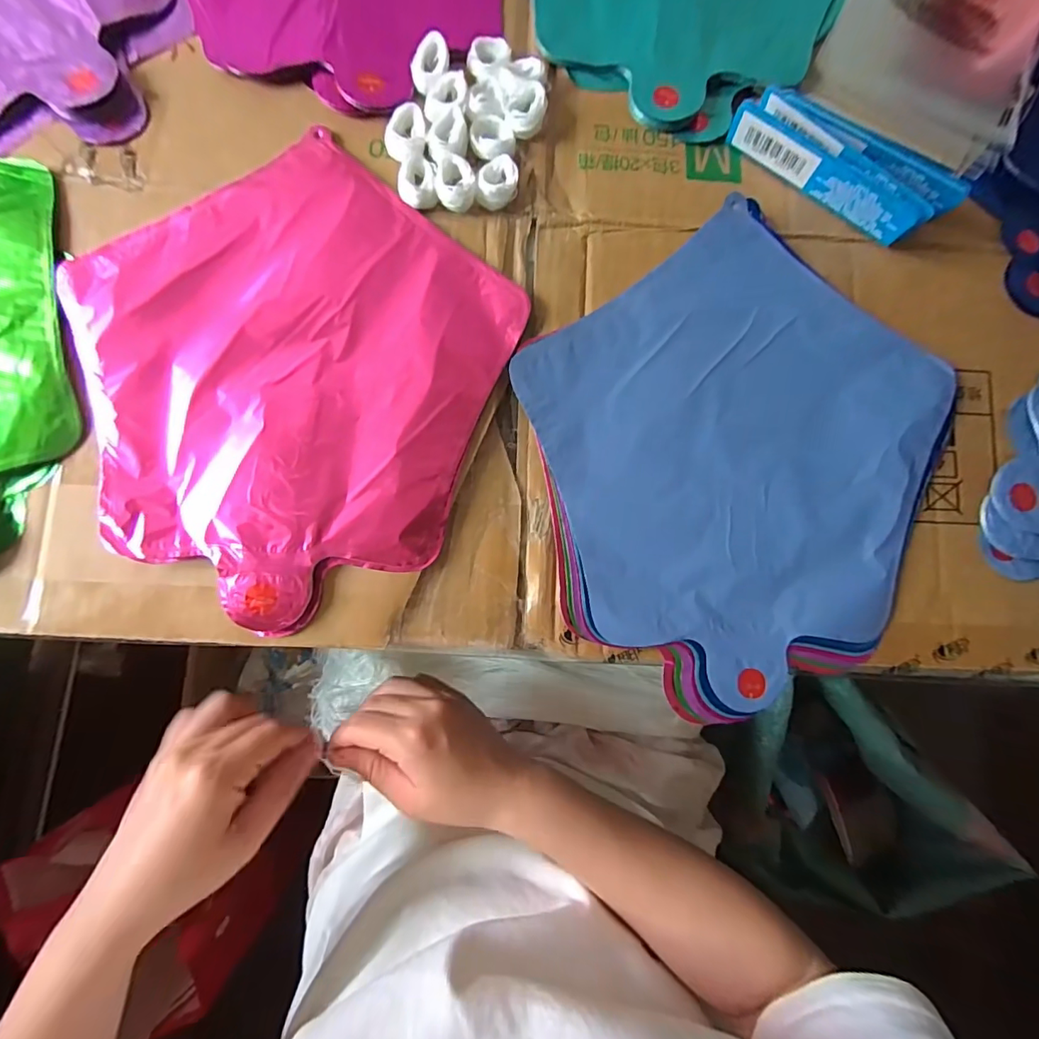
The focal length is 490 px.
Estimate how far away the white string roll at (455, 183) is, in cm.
27.6
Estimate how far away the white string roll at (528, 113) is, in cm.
28.5
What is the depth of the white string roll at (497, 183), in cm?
28.0
